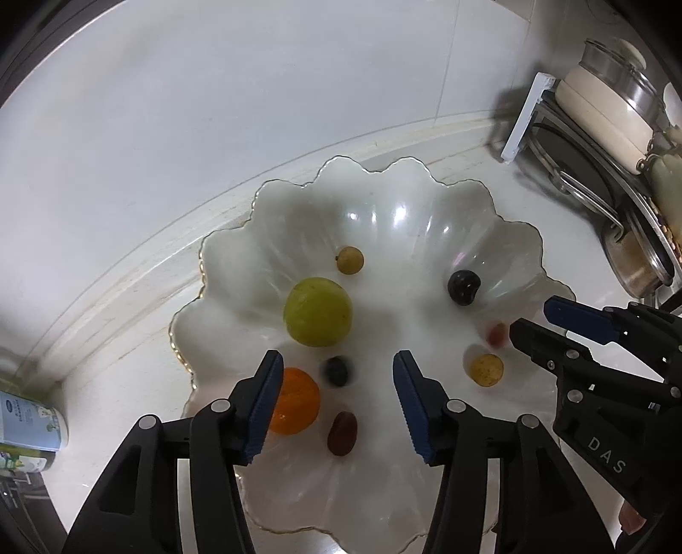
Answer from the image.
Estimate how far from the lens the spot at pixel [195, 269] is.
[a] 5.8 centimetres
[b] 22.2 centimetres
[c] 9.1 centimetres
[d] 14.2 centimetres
[b]
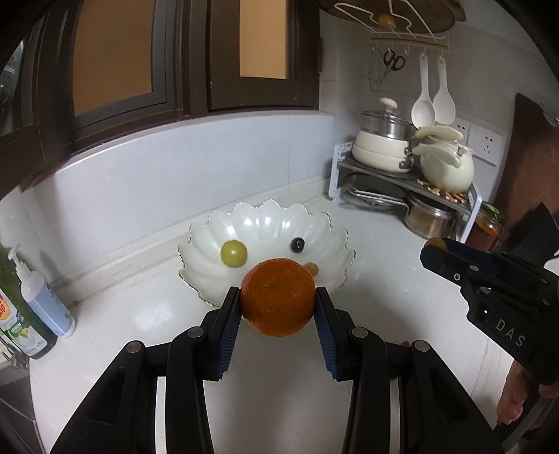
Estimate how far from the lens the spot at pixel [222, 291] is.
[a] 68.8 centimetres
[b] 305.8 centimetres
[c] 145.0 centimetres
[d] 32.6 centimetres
[d]
